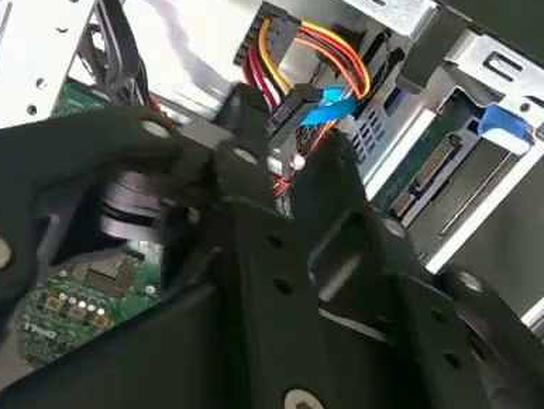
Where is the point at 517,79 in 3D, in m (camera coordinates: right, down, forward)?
(0.074, -0.038, 0.169)

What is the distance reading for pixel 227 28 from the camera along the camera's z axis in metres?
0.324

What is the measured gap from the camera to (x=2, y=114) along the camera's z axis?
0.175 meters

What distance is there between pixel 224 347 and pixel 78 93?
0.943 ft

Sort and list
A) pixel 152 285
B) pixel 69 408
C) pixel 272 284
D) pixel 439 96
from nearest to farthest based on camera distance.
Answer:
pixel 69 408 → pixel 272 284 → pixel 439 96 → pixel 152 285

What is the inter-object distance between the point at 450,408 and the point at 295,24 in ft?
0.461

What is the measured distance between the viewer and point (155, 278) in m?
0.404

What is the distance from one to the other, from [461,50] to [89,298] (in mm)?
332

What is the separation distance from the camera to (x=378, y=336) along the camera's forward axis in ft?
0.313

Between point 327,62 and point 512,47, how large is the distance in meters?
0.160

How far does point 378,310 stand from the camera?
10.3 cm

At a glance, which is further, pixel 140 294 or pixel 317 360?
pixel 140 294

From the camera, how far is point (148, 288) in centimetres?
40.5

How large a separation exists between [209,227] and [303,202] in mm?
45

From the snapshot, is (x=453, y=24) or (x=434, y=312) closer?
(x=434, y=312)

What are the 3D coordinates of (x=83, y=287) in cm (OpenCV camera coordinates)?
(-13.7, 6.0, 40.4)

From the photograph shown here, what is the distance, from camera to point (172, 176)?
0.107m

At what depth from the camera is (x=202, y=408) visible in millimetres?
68

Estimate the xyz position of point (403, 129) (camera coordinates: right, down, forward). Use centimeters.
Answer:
(4.8, -2.8, 20.6)

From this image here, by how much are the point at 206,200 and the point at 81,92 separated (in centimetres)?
25.2

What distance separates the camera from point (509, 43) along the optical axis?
0.158m

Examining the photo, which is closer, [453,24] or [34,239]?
[34,239]

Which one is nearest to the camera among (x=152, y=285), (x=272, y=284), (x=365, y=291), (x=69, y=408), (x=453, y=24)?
(x=69, y=408)
